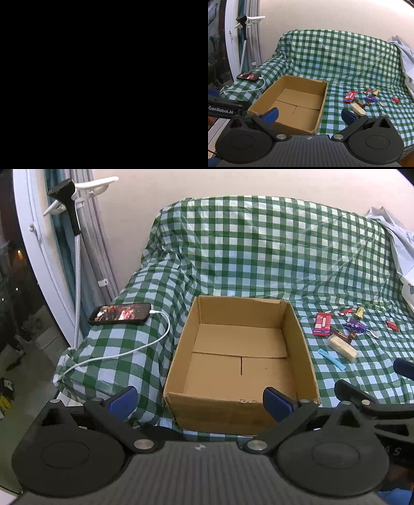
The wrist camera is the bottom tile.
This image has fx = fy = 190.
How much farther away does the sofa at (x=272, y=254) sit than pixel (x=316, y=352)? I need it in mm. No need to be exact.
185 millimeters.
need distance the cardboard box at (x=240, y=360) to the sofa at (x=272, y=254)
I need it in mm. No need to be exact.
497 millimeters.
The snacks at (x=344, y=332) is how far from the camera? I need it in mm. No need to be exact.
561 millimeters.
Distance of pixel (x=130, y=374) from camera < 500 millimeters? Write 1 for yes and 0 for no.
1
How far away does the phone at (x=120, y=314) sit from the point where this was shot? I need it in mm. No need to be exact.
432 millimeters.
